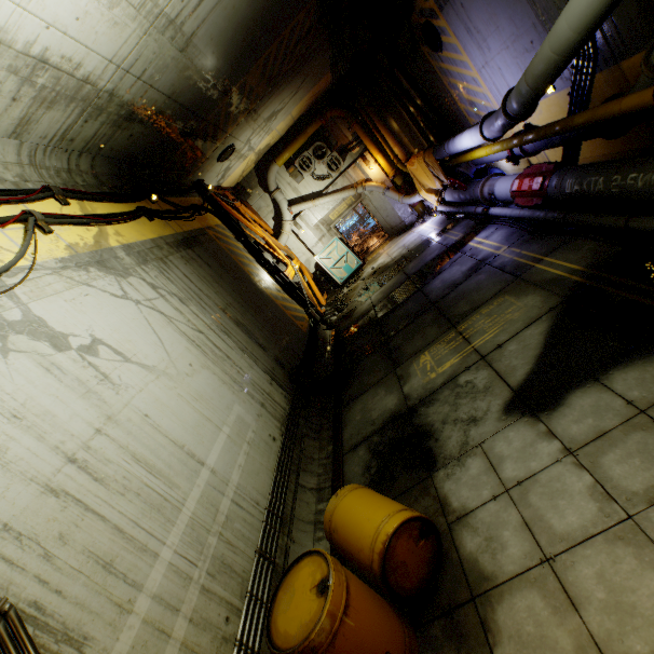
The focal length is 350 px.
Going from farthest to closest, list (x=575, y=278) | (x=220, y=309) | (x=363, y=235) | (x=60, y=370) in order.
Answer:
(x=363, y=235) > (x=220, y=309) > (x=575, y=278) > (x=60, y=370)

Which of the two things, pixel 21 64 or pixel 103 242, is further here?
pixel 103 242

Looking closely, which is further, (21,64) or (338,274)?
(338,274)

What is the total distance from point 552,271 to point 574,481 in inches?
157

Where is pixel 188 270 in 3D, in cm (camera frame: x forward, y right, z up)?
(775, -307, 126)

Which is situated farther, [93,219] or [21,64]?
[93,219]

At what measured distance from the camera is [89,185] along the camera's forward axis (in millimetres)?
6816

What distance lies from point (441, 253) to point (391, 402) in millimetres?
6168

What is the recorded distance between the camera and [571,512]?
10.0ft

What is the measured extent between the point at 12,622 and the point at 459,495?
13.1ft

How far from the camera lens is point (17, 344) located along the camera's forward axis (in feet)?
12.1

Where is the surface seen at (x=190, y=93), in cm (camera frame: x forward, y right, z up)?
(768, -300, 516)

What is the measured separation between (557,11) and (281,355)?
834cm

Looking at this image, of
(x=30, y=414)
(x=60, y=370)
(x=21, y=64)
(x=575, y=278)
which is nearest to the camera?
(x=30, y=414)

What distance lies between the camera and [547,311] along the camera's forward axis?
5268mm

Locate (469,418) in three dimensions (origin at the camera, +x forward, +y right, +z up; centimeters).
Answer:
(477, 200, -127)

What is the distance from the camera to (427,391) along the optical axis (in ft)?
19.4

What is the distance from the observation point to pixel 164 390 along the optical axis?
4.89 metres

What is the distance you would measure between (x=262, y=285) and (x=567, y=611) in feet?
32.5

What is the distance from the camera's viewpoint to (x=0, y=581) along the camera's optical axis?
2.50 metres

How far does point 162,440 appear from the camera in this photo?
432cm

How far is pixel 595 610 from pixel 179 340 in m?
5.88

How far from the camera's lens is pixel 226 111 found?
31.9 ft
